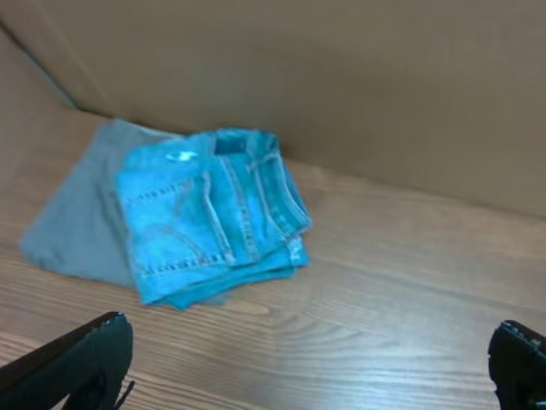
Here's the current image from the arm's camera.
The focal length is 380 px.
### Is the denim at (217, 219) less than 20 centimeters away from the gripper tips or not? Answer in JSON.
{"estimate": false}

